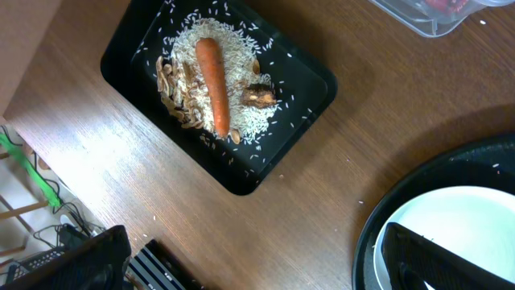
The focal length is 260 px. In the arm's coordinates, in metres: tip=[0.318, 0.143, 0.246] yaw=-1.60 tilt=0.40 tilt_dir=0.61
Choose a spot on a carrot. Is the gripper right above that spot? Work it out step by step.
Carrot: pixel (208, 51)
Spot straight below the gripper: (305, 145)
Error right in the picture: about -0.118 m
Error up in the picture: about 0.117 m
Picture right, in the arm's axes = (cos(yaw), sin(yaw)) = (cos(-1.60), sin(-1.60)) = (-0.029, -1.000)
Picture up, in the arm's axes = (-sin(yaw), cos(yaw)) = (1.000, -0.029)
Move = error right * picture right + error up * picture up = -0.118 * (-0.029, -1.000) + 0.117 * (1.000, -0.029) = (0.120, 0.115) m
Goal = tip + move = (0.318, 0.143) + (0.120, 0.115) = (0.438, 0.258) m
Distance to move = sqrt(0.120^2 + 0.115^2) = 0.166 m
Lined up (within 0.02 m)? 0.166 >= 0.02, so no
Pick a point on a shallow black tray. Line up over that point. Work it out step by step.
Shallow black tray: pixel (137, 47)
Spot straight below the gripper: (305, 145)
Error right in the picture: about -0.241 m
Error up in the picture: about 0.134 m
Picture right, in the arm's axes = (cos(yaw), sin(yaw)) = (cos(-1.60), sin(-1.60)) = (-0.029, -1.000)
Picture up, in the arm's axes = (-sin(yaw), cos(yaw)) = (1.000, -0.029)
Move = error right * picture right + error up * picture up = -0.241 * (-0.029, -1.000) + 0.134 * (1.000, -0.029) = (0.141, 0.237) m
Goal = tip + move = (0.318, 0.143) + (0.141, 0.237) = (0.459, 0.380) m
Distance to move = sqrt(0.141^2 + 0.237^2) = 0.276 m
Lined up already (within 0.02 m)? 0.276 >= 0.02, so no
